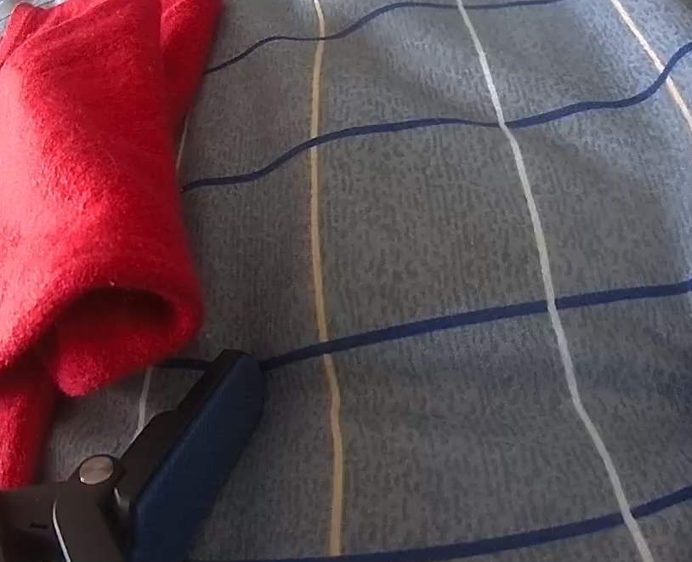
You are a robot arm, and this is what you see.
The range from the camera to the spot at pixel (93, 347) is 9.9 cm.
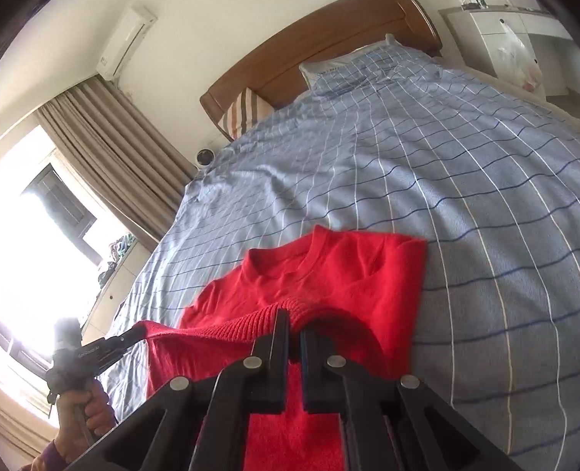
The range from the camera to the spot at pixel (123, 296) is 157.9 cm.
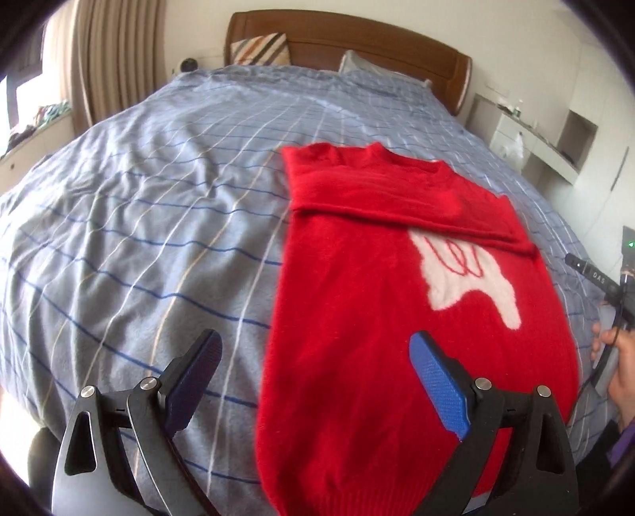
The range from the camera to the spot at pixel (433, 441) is 10.5 cm.
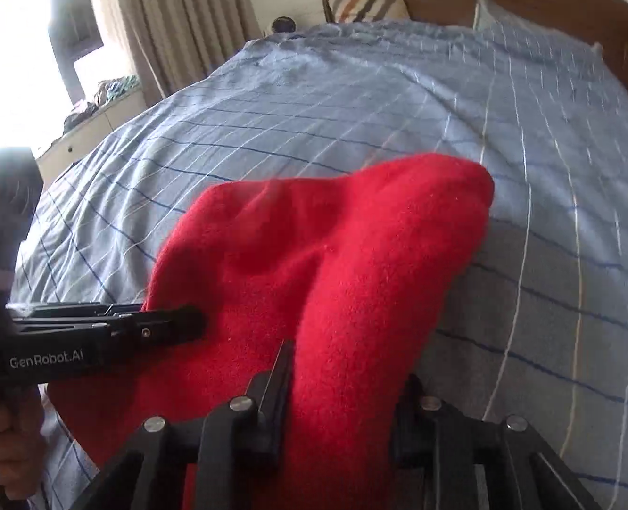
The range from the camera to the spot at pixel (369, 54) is 63.3 cm.
